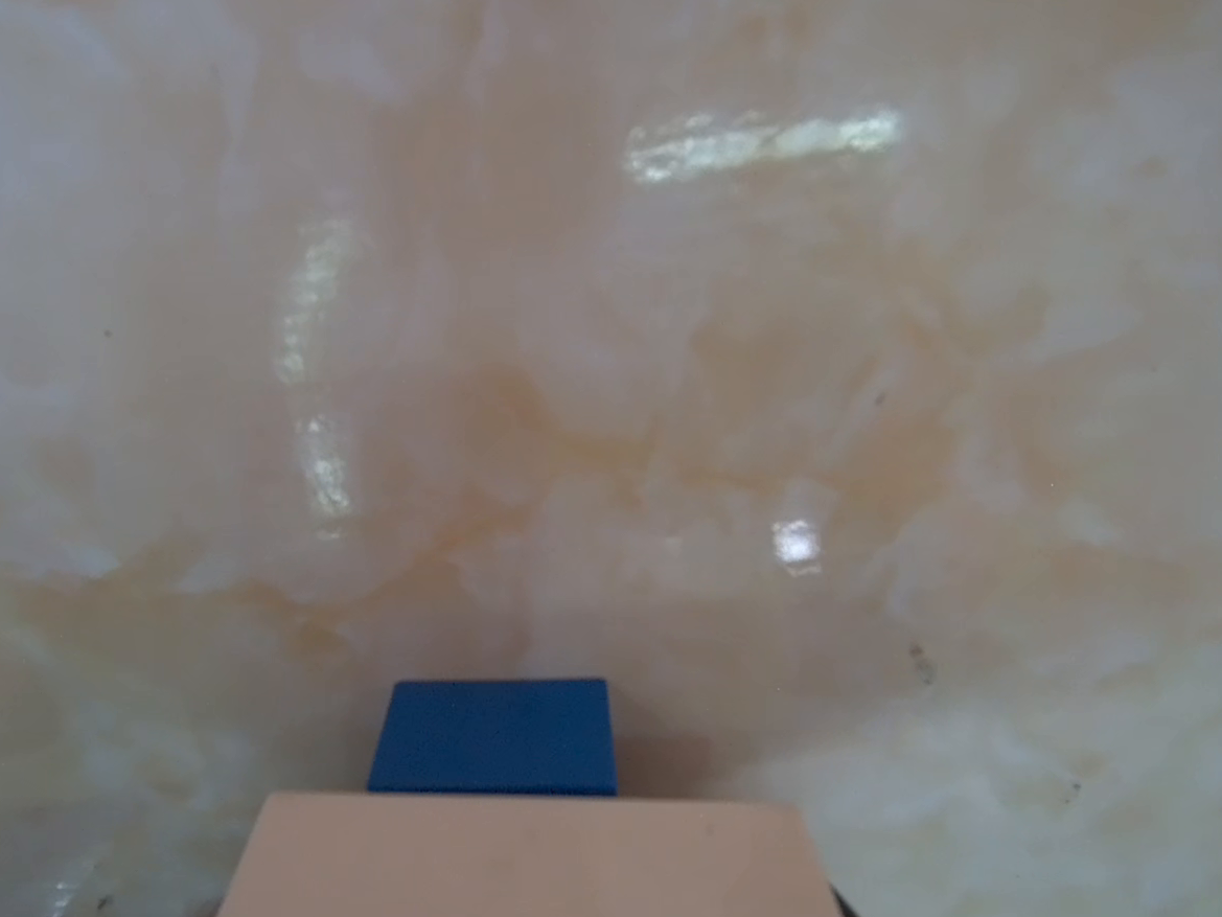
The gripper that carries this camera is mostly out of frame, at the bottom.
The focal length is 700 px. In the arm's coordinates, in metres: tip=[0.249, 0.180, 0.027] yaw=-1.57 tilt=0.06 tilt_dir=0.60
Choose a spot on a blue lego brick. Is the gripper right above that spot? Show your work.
Blue lego brick: at (494, 734)
Going straight down, the gripper lands at: (521, 794)
Gap right in the picture ~ -0.003 m
Gap up in the picture ~ 0.021 m
Picture right, in the arm's axes = (cos(yaw), sin(yaw)) = (cos(-1.57), sin(-1.57)) = (0.001, -1.000)
Picture up, in the arm's axes = (-sin(yaw), cos(yaw)) = (1.000, 0.001)
Move = gap right * picture right + gap up * picture up = -0.003 * (0.001, -1.000) + 0.021 * (1.000, 0.001) = (0.021, 0.003) m
New position = tip + move = (0.249, 0.180) + (0.021, 0.003) = (0.270, 0.183) m
Distance to move = sqrt(0.021**2 + 0.003**2) = 0.021 m
Lined up (within 0.02 m)? 0.021 >= 0.02, so no
